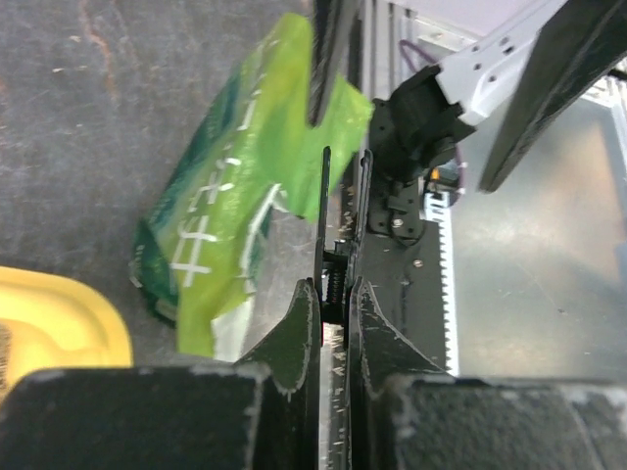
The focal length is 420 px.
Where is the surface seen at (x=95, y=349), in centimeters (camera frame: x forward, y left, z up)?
(29.3, 14.6, -7.7)

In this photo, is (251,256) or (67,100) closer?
(251,256)

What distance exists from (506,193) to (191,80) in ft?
1.470

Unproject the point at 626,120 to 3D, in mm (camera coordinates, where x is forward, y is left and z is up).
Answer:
(761, -597, 218)

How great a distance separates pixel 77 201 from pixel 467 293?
0.440m

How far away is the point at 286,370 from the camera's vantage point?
0.251 feet

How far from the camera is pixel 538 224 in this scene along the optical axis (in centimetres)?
59.2

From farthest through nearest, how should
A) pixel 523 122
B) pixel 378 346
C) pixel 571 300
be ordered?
pixel 571 300 → pixel 523 122 → pixel 378 346

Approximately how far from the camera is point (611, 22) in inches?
4.66

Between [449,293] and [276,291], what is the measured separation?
8.32 inches

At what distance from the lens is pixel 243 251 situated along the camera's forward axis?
245 millimetres

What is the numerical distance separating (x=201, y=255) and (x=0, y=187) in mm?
285

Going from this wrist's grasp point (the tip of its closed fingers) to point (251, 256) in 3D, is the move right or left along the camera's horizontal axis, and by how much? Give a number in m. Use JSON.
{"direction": "left", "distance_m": 0.044}

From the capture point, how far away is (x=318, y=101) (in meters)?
0.163

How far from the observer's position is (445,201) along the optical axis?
55.6 cm

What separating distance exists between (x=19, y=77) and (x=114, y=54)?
0.096 m

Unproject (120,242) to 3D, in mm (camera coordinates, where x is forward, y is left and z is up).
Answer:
(418, 185, -7)

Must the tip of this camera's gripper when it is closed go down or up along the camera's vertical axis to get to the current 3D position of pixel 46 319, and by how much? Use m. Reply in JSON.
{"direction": "down", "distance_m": 0.036}

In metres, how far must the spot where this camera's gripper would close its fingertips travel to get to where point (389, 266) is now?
0.354

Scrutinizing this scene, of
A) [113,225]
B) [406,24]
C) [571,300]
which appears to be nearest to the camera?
[113,225]

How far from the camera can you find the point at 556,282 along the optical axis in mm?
562

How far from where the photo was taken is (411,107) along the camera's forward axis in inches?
16.85

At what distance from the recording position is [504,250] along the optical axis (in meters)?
0.555

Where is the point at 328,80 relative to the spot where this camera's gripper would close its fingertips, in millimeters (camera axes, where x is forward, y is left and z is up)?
(8, 3, 76)

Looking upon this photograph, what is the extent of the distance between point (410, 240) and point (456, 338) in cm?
12.7

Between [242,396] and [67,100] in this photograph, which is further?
[67,100]

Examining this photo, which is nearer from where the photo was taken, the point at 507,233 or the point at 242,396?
the point at 242,396
